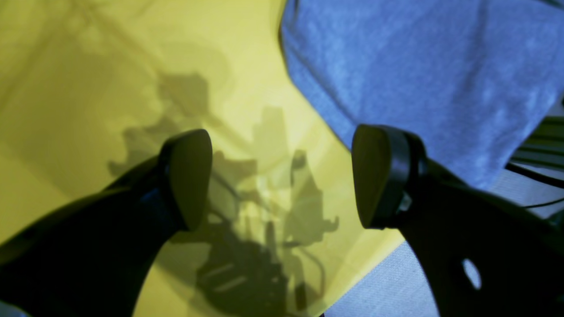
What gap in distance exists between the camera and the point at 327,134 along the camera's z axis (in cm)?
24.4

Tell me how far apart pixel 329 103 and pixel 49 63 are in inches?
9.98

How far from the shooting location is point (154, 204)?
0.072 metres

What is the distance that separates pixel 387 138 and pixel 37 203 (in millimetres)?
312

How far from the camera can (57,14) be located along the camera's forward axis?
210 mm

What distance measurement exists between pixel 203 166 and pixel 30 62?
0.781 feet

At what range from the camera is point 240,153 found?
241 millimetres

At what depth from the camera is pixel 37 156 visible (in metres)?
0.223

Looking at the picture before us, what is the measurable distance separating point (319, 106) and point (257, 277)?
0.636 feet

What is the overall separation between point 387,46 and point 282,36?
10.2 centimetres

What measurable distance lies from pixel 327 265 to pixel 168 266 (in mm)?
171

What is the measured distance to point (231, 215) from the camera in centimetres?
25.0

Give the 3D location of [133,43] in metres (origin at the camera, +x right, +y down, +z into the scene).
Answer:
(-0.133, -0.103, 0.219)

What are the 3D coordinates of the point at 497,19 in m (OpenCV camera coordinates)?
(0.221, -0.143, 0.240)

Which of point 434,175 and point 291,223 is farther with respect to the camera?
point 291,223

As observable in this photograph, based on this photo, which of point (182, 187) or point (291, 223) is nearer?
point (182, 187)

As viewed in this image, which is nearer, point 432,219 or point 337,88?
point 432,219

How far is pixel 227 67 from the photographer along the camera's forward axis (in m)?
0.228

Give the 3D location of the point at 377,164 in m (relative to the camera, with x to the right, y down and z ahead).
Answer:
(0.031, 0.002, 0.077)

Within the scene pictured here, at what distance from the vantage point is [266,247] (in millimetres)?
258

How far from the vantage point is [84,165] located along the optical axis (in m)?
0.229
